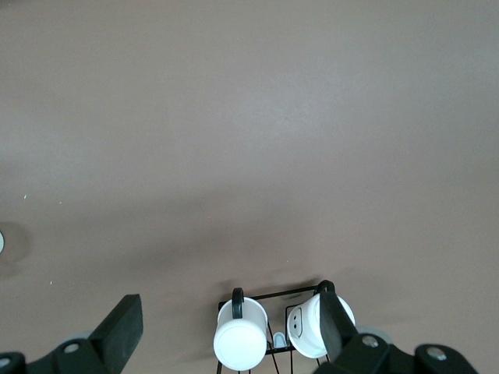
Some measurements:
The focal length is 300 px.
(1) How deep is the cup at <239, 342> relative to the fingertips, in the gripper's pointing direction?
Solution: Around 29.6 cm forward.
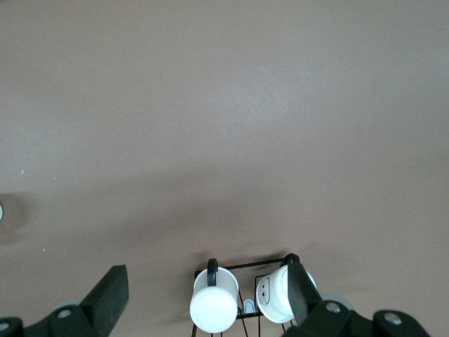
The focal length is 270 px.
(2) How deep is the cup at <214, 308> relative to the fingertips, in the gripper's pointing direction?
Solution: Around 29.6 cm forward.
